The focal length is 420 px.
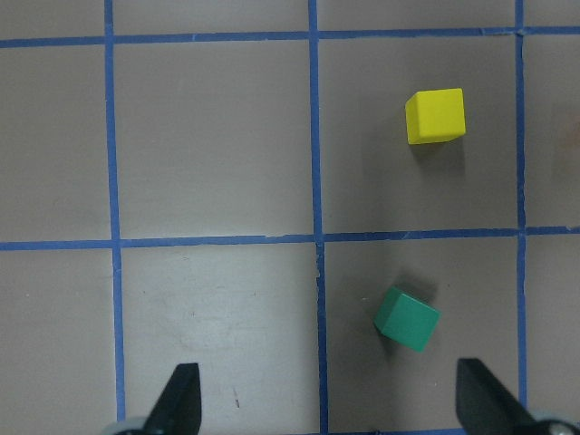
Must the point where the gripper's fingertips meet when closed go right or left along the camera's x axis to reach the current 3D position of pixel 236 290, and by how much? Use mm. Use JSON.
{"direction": "left", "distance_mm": 79}

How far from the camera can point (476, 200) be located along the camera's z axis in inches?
19.54

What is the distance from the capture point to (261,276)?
0.493 m

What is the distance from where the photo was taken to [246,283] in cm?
49.3

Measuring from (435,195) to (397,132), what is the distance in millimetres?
86

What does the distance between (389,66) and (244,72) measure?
0.556 feet

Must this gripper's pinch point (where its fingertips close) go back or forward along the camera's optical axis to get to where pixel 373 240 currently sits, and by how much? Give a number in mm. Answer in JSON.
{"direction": "forward", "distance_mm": 334}

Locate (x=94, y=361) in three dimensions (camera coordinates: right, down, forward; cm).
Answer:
(-23.4, 17.0, 49.2)

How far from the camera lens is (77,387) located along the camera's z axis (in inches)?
19.39

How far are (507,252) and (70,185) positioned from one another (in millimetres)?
521

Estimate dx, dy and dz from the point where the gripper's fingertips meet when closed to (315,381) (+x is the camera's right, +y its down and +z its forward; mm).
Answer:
(14, 136, 336)

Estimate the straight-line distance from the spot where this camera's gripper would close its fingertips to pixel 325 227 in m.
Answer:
0.337

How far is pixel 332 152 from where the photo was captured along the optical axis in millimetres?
492

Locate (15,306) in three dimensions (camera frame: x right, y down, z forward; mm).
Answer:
(-326, 106, 489)

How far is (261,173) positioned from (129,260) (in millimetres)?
185

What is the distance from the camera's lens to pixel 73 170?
487 mm

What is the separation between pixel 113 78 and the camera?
1.593ft

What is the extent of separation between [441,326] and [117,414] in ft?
1.306

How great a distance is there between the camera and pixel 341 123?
491 millimetres

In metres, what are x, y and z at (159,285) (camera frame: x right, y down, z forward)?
(-0.157, 0.080, 0.491)

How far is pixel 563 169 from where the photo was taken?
497mm

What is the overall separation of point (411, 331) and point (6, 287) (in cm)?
46.5
